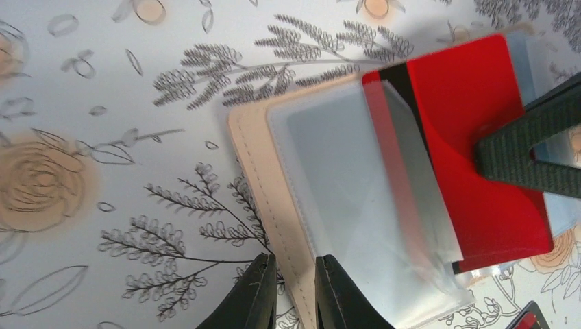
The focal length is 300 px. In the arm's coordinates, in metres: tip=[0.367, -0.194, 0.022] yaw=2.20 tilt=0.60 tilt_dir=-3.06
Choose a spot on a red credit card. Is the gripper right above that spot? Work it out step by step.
Red credit card: at (456, 86)
Spot straight below the gripper: (287, 262)
Gap right in the image ≈ 0.062 m
Gap up in the image ≈ 0.063 m
Image right, in the arm's axes = (cos(yaw), sin(yaw)) = (cos(2.20), sin(2.20)) = (-0.589, 0.808)
Image up, in the arm's axes = (-sin(yaw), cos(yaw)) = (-0.808, -0.589)
Move = gap right × image right + gap up × image up = 0.062 × (-0.589, 0.808) + 0.063 × (-0.808, -0.589) = (-0.087, 0.013) m
Goal = tip + move = (0.367, -0.194) + (-0.087, 0.013) = (0.280, -0.181) m
Distance to move = √((-0.087)² + 0.013²) = 0.088 m
Lined up (within 0.02 m)? 0.088 ≥ 0.02, so no
